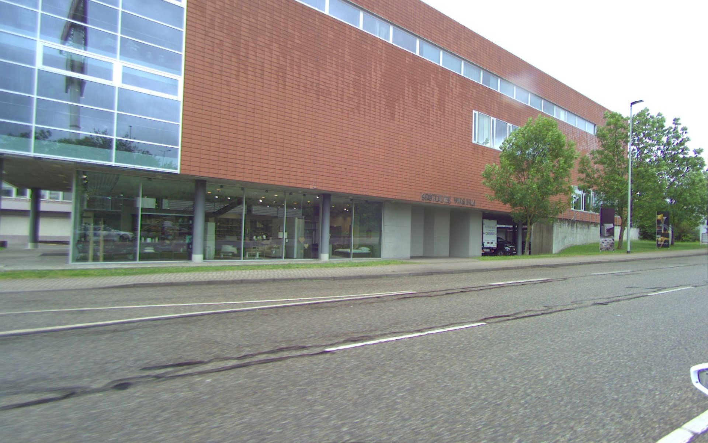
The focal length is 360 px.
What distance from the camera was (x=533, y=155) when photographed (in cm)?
2277

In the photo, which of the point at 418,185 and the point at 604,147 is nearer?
the point at 418,185

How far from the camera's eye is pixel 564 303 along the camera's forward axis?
25.3ft

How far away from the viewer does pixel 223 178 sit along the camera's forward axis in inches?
726

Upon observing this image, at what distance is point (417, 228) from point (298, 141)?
12.6 m

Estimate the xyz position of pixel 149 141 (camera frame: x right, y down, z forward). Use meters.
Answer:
(-8.99, -3.45, 15.77)

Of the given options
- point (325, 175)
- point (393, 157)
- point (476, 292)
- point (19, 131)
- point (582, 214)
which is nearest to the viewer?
point (476, 292)

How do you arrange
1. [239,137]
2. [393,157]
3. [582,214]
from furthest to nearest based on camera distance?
[582,214], [393,157], [239,137]

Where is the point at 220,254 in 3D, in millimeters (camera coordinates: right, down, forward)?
(-8474, 1786, 22604)

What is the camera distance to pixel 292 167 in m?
19.8

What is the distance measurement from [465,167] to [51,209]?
164 ft

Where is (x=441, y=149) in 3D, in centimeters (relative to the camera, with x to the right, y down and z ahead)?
(632, -533, 2707)

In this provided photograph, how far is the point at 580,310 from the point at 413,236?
26.3m

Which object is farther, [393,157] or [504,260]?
[393,157]

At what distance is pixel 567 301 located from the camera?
8.06 m

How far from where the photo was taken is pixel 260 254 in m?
24.1

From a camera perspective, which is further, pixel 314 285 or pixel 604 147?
pixel 604 147

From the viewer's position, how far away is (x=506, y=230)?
70729 mm

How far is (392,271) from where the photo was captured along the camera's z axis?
13.4m

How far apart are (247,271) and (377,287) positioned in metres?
5.19

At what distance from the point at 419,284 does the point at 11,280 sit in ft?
39.5

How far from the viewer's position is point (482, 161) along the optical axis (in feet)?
80.9

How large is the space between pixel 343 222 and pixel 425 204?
29.9 ft
